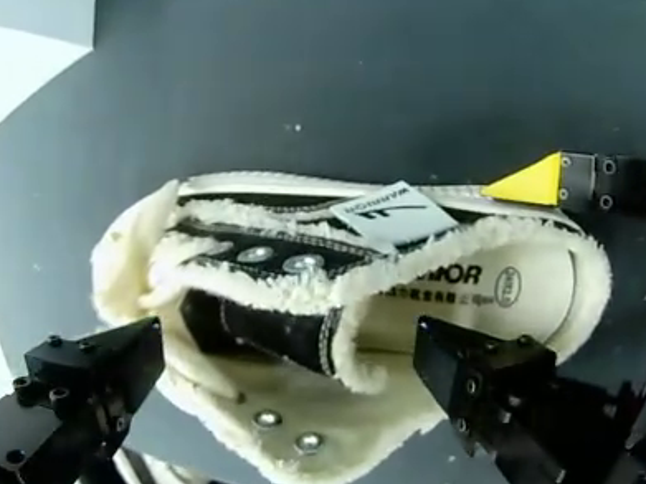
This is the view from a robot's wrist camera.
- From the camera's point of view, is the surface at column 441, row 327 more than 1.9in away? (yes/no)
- yes
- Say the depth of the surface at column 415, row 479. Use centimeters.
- 20.1cm
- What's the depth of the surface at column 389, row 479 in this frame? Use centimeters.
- 20.6cm
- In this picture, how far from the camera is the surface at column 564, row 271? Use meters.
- 0.124m
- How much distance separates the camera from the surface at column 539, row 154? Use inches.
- 5.7in
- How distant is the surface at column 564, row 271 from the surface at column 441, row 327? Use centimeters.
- 7.4cm
